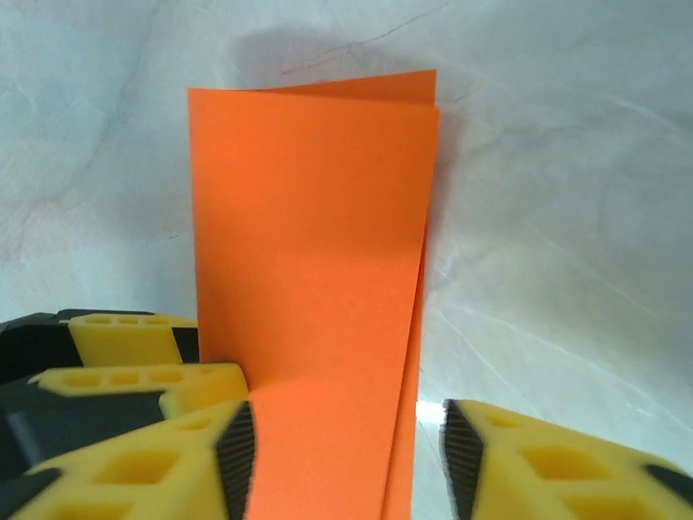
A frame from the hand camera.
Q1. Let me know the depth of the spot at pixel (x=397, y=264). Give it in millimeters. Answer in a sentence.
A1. The spot at pixel (x=397, y=264) lies at roughly 130mm from the camera.

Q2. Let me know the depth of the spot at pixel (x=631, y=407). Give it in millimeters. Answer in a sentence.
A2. The spot at pixel (x=631, y=407) lies at roughly 103mm from the camera.

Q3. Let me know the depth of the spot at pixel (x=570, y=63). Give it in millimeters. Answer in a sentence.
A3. The spot at pixel (x=570, y=63) lies at roughly 97mm from the camera.

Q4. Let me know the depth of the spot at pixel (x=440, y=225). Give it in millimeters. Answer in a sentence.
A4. The spot at pixel (x=440, y=225) lies at roughly 124mm from the camera.

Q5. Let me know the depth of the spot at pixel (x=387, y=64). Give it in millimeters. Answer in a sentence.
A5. The spot at pixel (x=387, y=64) lies at roughly 125mm from the camera.

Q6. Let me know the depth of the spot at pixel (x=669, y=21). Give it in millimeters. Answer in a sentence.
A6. The spot at pixel (x=669, y=21) lies at roughly 86mm from the camera.

